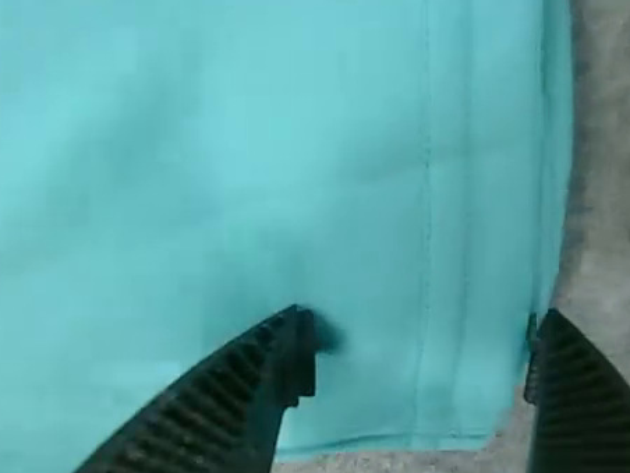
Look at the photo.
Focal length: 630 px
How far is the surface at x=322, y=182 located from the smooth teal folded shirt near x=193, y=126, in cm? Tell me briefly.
They're about 2.7 centimetres apart.
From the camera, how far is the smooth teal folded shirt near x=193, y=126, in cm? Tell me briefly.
It's roughly 12.5 centimetres from the lens.
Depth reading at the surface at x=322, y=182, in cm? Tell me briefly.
12.5 centimetres.
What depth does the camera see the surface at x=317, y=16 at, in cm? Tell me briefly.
11.4 centimetres.
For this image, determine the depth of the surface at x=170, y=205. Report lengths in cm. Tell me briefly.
I'd estimate 13.2 centimetres.
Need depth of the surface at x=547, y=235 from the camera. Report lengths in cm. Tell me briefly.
It's about 12.3 centimetres away.
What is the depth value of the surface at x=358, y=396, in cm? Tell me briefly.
Roughly 14.5 centimetres from the viewpoint.
